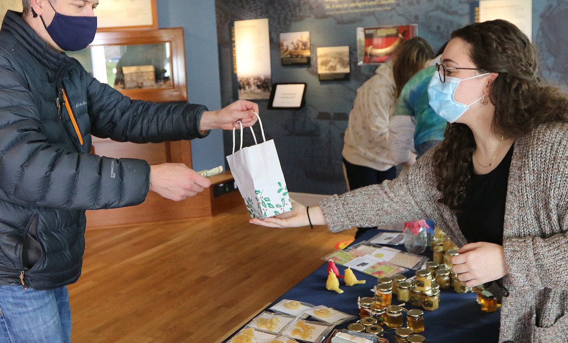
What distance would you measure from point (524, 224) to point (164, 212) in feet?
16.4

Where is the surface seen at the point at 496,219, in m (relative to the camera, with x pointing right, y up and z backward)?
(0.64, -0.14, -1.72)

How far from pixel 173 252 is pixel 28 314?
3456 mm

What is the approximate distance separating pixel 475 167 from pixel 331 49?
4360 mm

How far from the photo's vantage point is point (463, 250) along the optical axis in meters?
1.59

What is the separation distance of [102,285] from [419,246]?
2.70 m

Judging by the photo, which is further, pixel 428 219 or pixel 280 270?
pixel 280 270

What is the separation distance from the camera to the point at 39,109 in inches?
64.7

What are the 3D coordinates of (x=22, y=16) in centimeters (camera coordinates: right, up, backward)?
(-82, 48, -173)

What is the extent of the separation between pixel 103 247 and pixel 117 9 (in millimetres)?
2859

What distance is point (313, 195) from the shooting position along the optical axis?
21.2ft

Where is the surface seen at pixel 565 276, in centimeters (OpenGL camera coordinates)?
(71, -27, -146)

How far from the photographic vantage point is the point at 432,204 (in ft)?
6.40

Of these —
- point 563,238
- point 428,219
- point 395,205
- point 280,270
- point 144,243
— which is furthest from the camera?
point 144,243

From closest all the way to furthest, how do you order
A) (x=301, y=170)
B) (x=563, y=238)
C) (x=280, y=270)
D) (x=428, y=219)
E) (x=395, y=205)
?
(x=563, y=238), (x=395, y=205), (x=428, y=219), (x=280, y=270), (x=301, y=170)

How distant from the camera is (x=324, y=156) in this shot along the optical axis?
6.29 m

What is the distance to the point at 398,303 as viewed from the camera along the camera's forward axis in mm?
2121

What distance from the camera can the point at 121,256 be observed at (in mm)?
5013

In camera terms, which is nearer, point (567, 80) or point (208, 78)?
point (567, 80)

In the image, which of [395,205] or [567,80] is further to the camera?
[567,80]

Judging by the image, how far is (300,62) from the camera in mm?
6212

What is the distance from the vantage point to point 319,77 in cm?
613

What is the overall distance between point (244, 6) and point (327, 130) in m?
1.77
